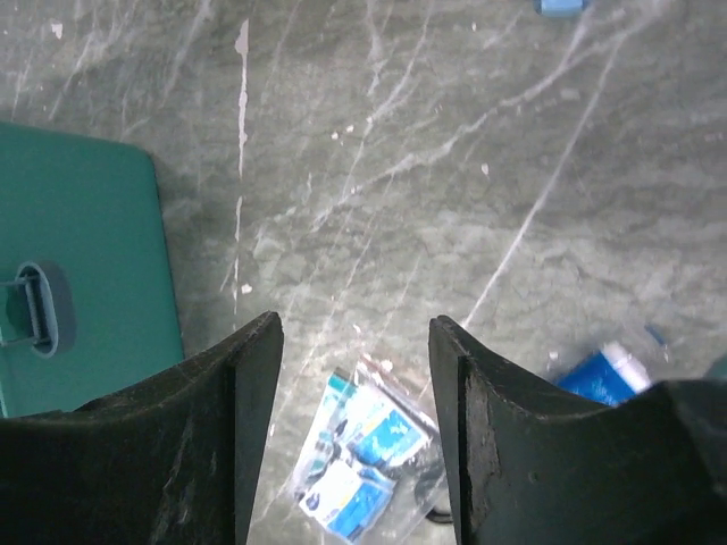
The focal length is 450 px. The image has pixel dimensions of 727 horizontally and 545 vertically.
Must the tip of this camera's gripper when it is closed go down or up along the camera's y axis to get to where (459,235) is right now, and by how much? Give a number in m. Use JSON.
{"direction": "up", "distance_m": 0.036}

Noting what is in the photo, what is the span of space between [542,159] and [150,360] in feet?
0.921

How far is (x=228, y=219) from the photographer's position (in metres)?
0.310

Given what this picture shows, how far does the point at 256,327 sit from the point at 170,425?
5.9cm

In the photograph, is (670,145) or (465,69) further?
(465,69)

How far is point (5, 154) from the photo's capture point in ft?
0.754

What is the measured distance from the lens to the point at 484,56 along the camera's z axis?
0.775ft

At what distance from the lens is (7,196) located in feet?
0.750

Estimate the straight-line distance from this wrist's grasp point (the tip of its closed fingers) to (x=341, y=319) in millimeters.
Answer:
140

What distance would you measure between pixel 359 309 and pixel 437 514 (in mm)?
138

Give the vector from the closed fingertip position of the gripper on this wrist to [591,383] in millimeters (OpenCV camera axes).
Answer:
(108, 38, 62)

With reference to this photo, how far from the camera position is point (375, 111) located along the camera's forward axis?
26.2 cm

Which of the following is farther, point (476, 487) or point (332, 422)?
point (332, 422)

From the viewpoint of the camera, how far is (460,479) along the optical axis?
101mm

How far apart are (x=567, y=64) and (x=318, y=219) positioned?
163mm

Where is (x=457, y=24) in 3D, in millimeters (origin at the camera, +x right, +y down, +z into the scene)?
(46, -132, 239)

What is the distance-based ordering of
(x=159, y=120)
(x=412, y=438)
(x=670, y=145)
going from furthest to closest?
1. (x=159, y=120)
2. (x=412, y=438)
3. (x=670, y=145)

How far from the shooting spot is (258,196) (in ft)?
0.980

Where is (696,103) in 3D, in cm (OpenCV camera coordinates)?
(15.1, -7.7, 20.5)

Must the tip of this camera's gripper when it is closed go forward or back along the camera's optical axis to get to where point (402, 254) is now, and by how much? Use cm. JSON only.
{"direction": "forward", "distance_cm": 11.7}

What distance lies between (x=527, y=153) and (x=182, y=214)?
23.9 cm

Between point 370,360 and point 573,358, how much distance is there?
118 millimetres

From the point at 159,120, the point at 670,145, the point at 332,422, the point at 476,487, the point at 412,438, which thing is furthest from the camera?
the point at 159,120

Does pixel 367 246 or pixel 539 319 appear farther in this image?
pixel 367 246

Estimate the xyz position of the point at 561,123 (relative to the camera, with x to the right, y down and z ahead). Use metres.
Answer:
(0.097, -0.075, 0.227)

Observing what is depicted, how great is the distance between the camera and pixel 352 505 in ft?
0.908

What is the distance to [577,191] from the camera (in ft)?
0.748
